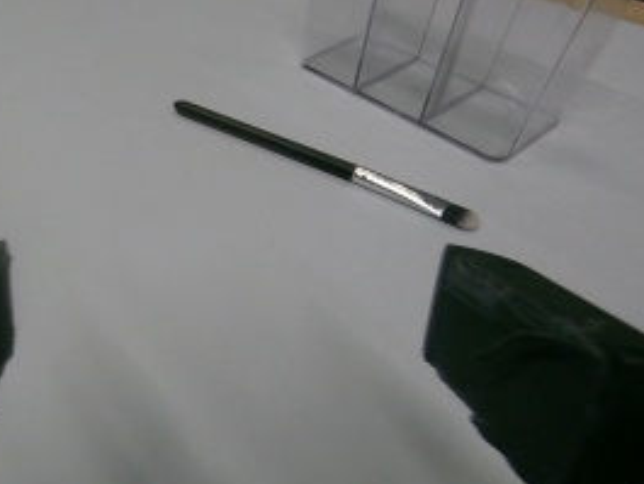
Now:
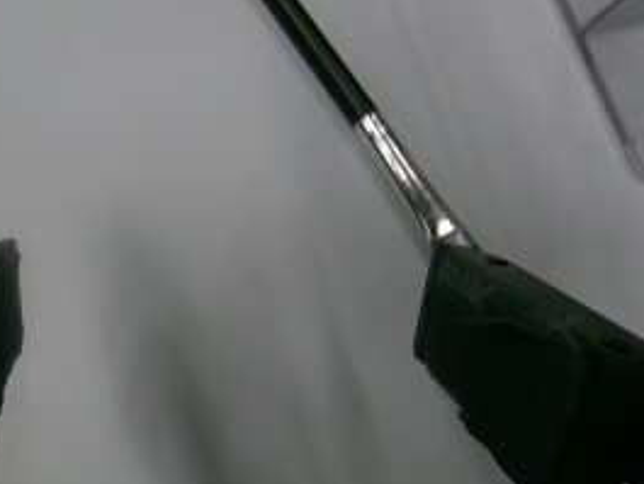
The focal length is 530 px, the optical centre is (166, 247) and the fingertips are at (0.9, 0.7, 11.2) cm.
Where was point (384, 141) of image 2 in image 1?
[377, 178]
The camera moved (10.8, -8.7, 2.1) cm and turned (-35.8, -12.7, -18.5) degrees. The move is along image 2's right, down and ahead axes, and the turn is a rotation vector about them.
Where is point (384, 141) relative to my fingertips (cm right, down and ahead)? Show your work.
In image 1: (377, 178)
Lens distortion: small
Without the rotation = (377, 178) rotated by (35.8, 12.7, 18.5) degrees = (718, -142)
Disparity in x = 718 − 384 = 334 px
Pixels from centre = 718 − 166 = 552 px
Depth = (focal length × move right − pixels from centre × move ahead) ÷ disparity = (530 × 10.8 − 552 × 2.1) ÷ 334 = (5724 − 1159.2) ÷ 334 = 4564.8 ÷ 334 = 13.7 cm
Right of the camera = (x − centre x) × depth ÷ focal length = (384 − 166) × 13.7 ÷ 530 = 5.6 cm
Down from the camera = (y − centre y) × depth ÷ focal length = (141 − 247) × 13.7 ÷ 530 = -2.7 cm
From the fingertips = (right, down, depth) − fingertips = (5.6, -2.7, 13.7) − (0.9, 0.7, 11.2) = (4.7, -3.4, 2.5) cm
Is that point where the fingertips would close? no
